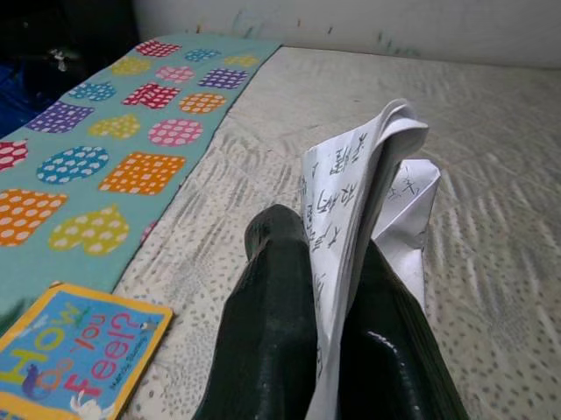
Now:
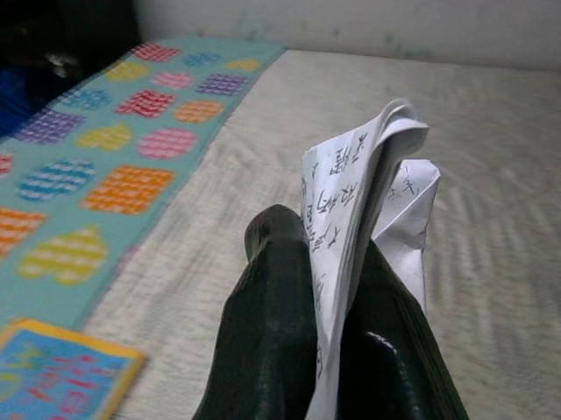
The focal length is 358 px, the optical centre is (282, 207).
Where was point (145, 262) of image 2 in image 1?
[164, 235]
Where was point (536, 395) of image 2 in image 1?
[517, 336]
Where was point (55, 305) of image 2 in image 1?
[86, 272]
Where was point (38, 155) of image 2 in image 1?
[51, 142]
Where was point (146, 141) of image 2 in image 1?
[155, 129]
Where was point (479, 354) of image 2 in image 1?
[469, 306]
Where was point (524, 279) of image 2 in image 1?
[507, 246]
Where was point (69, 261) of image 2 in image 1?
[94, 235]
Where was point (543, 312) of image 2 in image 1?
[523, 272]
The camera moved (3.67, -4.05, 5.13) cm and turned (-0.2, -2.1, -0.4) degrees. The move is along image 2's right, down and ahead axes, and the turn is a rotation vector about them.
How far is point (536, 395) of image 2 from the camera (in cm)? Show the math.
Same point in image 1: (517, 336)
Lens distortion: small
Corrected for the turn = (517, 336) rotated by (0.2, 2.1, 0.4) degrees = (535, 340)
Parallax in y = 340 - 395 = -55 px
Pixels from centre = 340 - 207 = 133 px
Depth = (focal length × move down - pixels from centre × move ahead) / parallax = (358 × (-4.05) - 133 × 5.13) / (-55) = (-1449.9 - 682.29) / (-55) = -2132.19 / (-55) = 38.8 cm
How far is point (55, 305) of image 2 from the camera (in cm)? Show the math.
Same point in image 1: (86, 272)
Lens distortion: small
Corrected for the turn = (86, 272) rotated by (0.2, 2.1, 0.4) degrees = (102, 268)
Parallax in x = 102 - 55 = 47 px
Pixels from centre = 102 - 282 = -180 px
Depth = (focal length × move right - pixels from centre × move ahead) / parallax = (358 × 3.67 - (-180) × 5.13) / 47 = (1313.86 - (-923.4)) / 47 = 2237.26 / 47 = 47.6 cm
